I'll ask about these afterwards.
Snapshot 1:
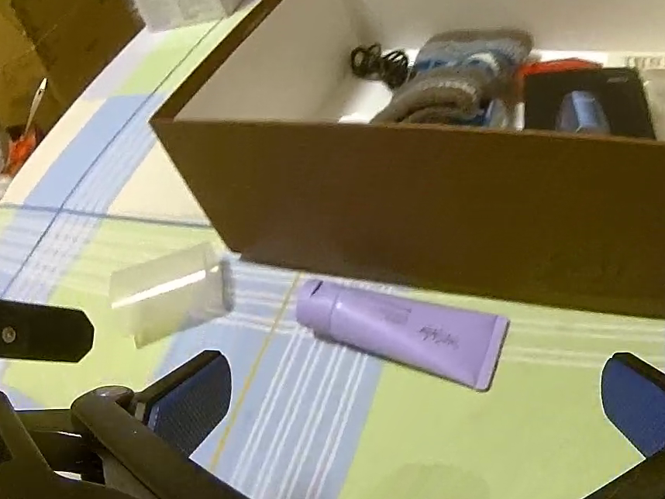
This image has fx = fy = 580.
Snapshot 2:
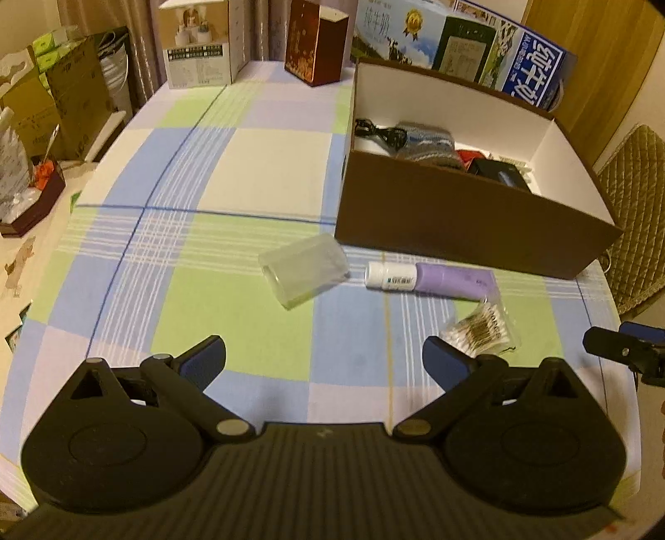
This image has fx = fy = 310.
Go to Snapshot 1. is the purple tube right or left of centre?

right

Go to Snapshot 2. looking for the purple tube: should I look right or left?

right

